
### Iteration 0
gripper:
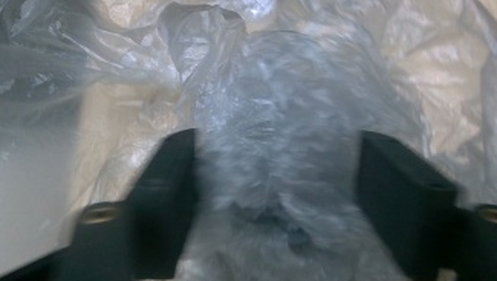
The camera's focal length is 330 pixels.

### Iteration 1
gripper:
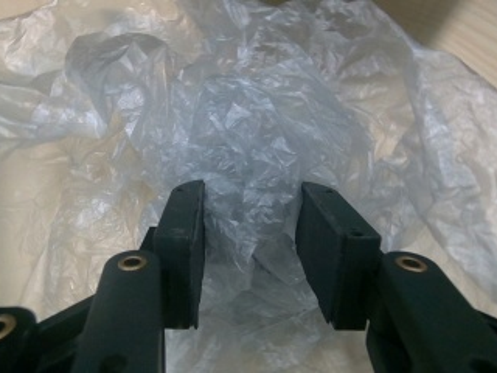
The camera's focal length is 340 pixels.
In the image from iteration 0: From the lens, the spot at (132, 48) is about 6.9 inches away.
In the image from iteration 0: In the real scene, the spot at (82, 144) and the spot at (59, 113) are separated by 1.0 inches, point to point.
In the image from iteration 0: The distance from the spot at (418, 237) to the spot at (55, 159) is 5.9 inches.
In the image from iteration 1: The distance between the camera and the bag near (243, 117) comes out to 4.5 inches.
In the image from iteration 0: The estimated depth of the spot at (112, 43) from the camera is 7.0 inches.
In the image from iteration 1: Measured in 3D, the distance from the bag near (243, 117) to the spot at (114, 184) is 3.2 inches.
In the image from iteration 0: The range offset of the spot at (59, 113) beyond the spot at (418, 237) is 3.8 inches.
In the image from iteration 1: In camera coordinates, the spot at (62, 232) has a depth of 5.9 inches.
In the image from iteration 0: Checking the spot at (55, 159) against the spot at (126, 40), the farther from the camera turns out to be the spot at (126, 40).
